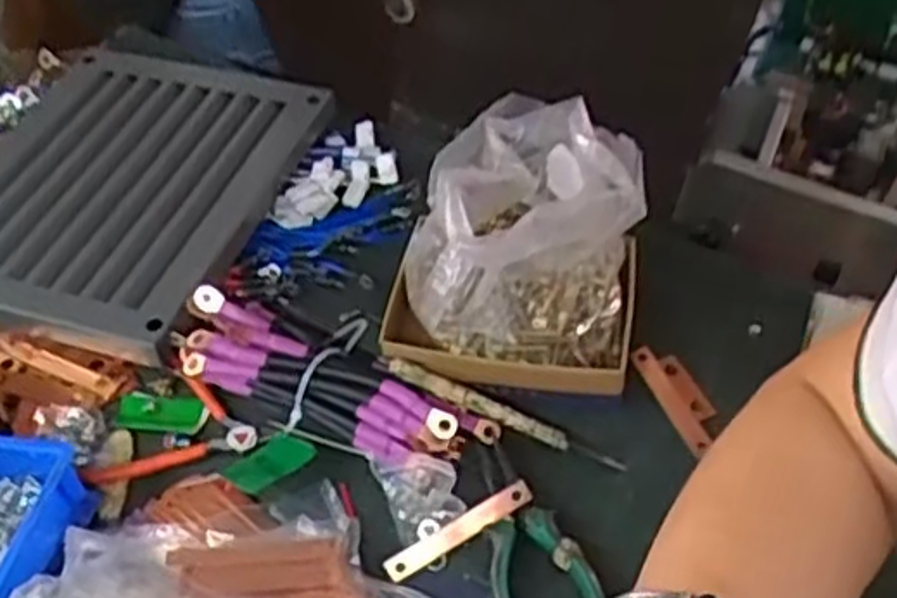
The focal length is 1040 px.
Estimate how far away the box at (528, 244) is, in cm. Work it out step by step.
Edges: (511, 92), (513, 388)
Real size: about 20.4 cm
Apparent size = sqrt((513 - 511)^2 + (388 - 92)^2) = 296 px
Depth = focal length * real size / apparent size = 1040 * 20.4 / 296 = 71.7 cm
